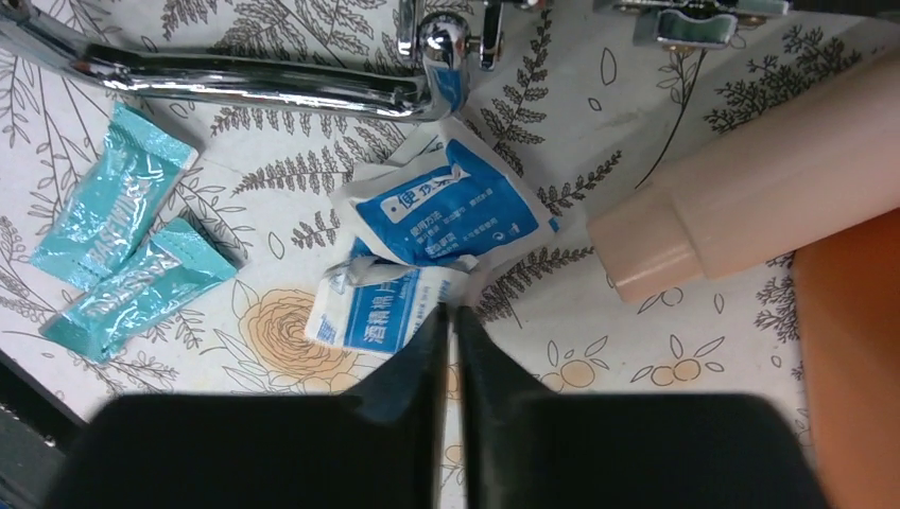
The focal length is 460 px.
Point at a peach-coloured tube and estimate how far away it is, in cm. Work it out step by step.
Location: (795, 177)
Edges: (737, 130), (795, 248)
Span in the image = √((795 - 737)² + (248 - 130)²) = 131 px
Actual span ≈ 3.0 cm
Depth = focal length · actual span / span in the image = 460 · 3.0 / 131 = 10.5 cm
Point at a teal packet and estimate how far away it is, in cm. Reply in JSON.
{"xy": [98, 230], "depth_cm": 14.3}
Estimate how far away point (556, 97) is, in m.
0.119
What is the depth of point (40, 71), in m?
0.125
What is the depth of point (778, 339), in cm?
14.8
